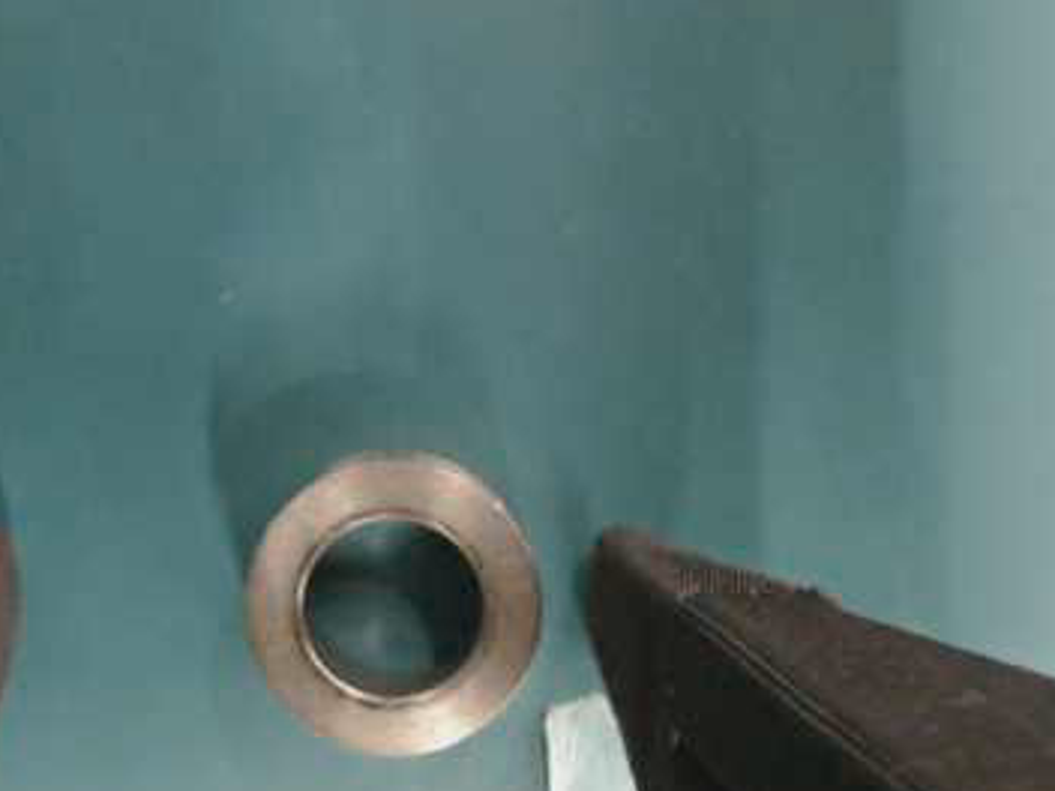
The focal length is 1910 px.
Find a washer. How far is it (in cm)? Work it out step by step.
Pixel: (394, 597)
Edge pixels: (292, 709), (500, 501)
Size in pixels = √((500 − 292)² + (709 − 501)²) = 294 px
Real size ≈ 2.5 cm
Distance from the camera = focal length × real size ÷ size in pixels = 1910 × 2.5 ÷ 294 = 16.2 cm
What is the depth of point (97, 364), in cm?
16.5
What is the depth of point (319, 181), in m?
0.16
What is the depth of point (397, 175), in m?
0.16
